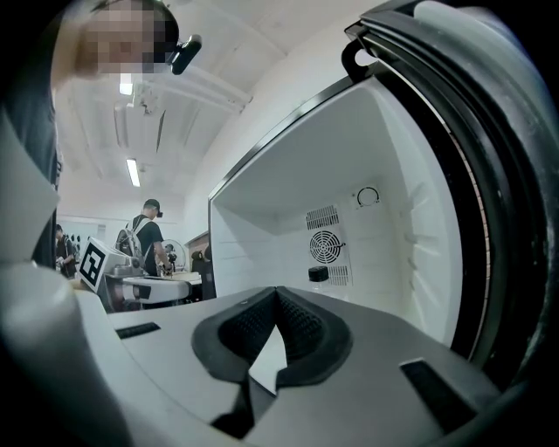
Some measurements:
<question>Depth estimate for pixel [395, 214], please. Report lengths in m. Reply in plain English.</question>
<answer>The distance between the lens and pixel [395, 214] is 0.209m.</answer>
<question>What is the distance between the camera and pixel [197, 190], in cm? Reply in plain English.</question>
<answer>The distance between the lens and pixel [197, 190] is 253.4cm.</answer>
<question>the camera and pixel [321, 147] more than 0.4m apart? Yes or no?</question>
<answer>No.</answer>
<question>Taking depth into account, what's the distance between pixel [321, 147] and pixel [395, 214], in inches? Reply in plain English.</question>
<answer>As the crow flies, pixel [321, 147] to pixel [395, 214] is 7.7in.</answer>
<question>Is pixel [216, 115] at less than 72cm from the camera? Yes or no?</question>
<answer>No.</answer>
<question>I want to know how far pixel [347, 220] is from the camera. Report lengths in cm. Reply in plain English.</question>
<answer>In this image, the depth of pixel [347, 220] is roughly 29.2cm.</answer>
